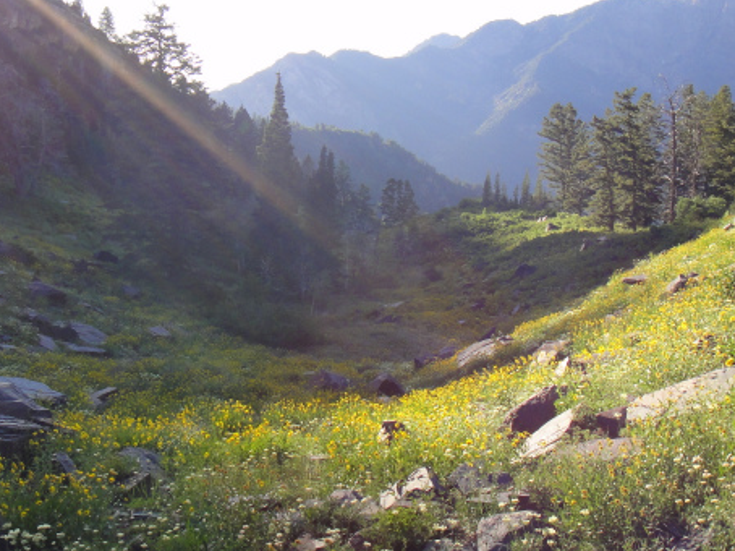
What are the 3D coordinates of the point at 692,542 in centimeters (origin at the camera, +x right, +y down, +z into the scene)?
(261, 214, 534)

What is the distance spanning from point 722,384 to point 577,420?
1.66 meters

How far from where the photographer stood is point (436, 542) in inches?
240

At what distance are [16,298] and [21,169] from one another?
2392 cm

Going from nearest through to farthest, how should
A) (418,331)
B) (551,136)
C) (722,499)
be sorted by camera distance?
(722,499) < (418,331) < (551,136)

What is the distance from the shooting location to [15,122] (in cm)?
4575

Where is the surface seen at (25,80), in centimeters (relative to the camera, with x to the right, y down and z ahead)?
(-2831, -1614, 4918)

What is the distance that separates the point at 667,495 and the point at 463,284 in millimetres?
45783

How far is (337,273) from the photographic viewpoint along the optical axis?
196 ft

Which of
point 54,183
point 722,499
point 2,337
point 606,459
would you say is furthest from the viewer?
point 54,183

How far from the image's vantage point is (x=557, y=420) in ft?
27.0

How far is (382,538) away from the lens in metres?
6.23

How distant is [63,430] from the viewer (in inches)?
382

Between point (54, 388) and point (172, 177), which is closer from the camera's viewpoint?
point (54, 388)

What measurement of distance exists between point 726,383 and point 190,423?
9.18 metres

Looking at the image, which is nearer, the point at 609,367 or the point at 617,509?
the point at 617,509

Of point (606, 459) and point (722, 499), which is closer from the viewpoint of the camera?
point (722, 499)

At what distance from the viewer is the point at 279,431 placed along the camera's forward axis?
34.7 ft

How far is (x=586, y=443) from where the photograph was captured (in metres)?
7.28

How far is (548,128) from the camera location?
77.5 meters

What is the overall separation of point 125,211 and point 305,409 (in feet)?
124

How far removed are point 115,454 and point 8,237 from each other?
2927 cm

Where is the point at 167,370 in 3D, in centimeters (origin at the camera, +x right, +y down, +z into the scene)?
(-641, 297, 1984)
